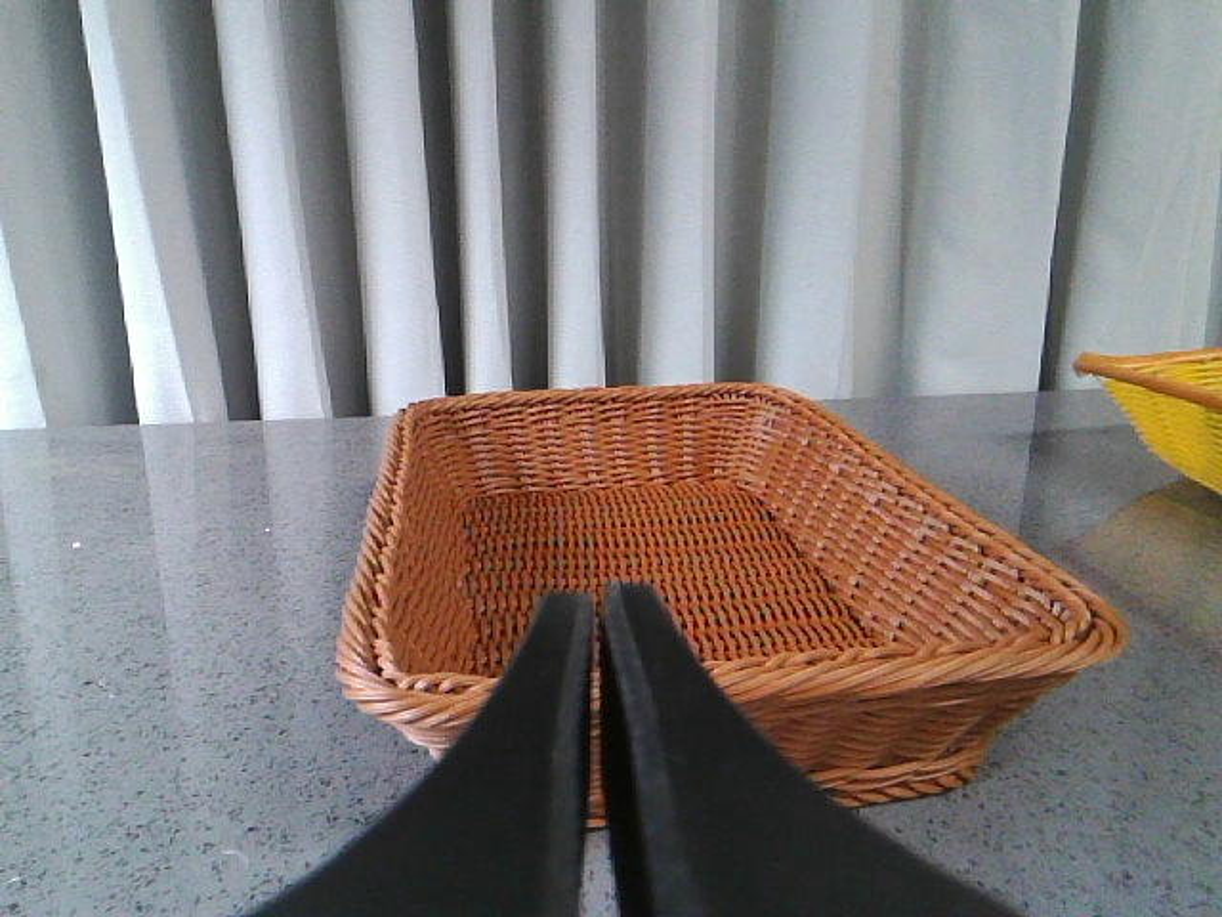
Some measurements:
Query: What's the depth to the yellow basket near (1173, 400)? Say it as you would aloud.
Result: Five hundred sixty millimetres.
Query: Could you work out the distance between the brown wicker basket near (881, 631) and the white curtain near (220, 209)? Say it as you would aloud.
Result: Five hundred ninety-eight millimetres.
